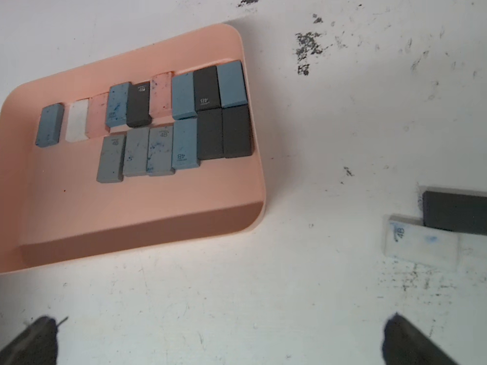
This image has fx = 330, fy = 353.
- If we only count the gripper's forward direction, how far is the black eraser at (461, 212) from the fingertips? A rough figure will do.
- Approximately 13 centimeters.
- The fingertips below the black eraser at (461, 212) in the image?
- Yes.
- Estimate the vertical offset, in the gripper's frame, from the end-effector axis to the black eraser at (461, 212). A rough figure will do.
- 6 centimeters down.
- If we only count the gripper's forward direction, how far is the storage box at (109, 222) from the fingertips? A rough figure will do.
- Approximately 19 centimeters.
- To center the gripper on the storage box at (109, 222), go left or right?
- Left.
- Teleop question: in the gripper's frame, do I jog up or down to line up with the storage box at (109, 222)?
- Down.
